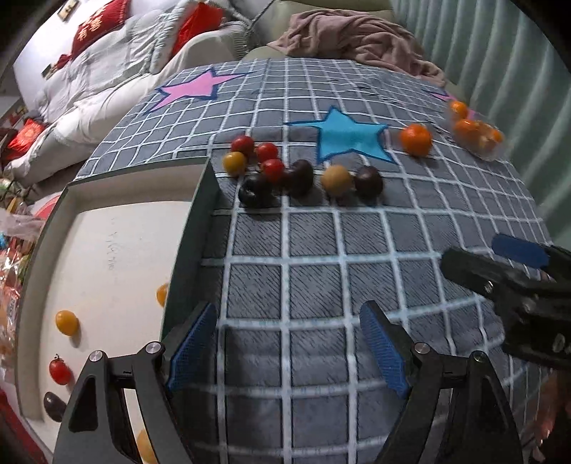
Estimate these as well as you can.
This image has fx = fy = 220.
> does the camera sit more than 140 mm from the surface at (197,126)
yes
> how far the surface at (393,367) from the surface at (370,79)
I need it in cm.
~46.7 cm
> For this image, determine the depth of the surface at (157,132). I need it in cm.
~24.0 cm
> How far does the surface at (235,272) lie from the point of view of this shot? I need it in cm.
~14.4 cm
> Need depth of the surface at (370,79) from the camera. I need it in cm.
~32.3 cm
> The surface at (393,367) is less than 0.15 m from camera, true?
yes
